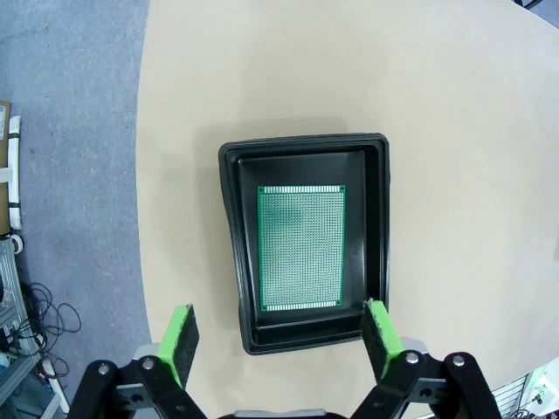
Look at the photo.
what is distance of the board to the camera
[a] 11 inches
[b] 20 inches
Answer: [a]
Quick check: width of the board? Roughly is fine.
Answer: 3 inches
